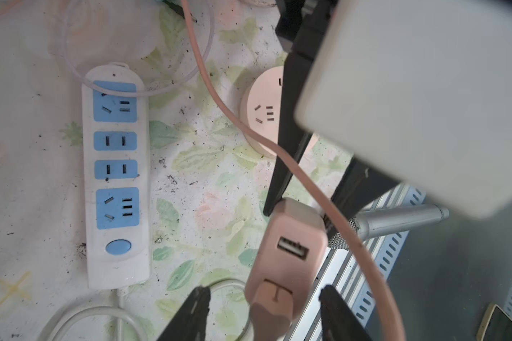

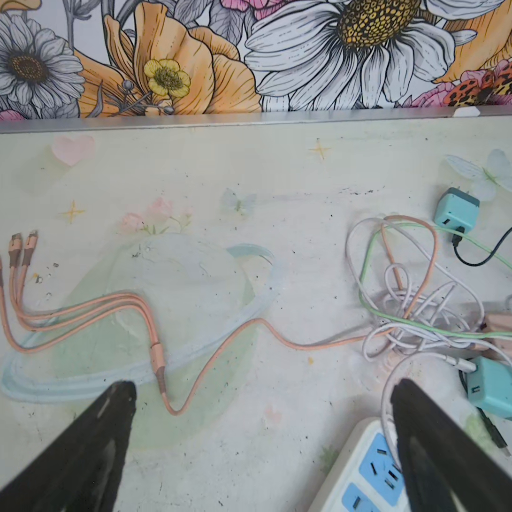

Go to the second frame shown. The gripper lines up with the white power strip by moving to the right.
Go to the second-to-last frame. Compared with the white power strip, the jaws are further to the right in the image.
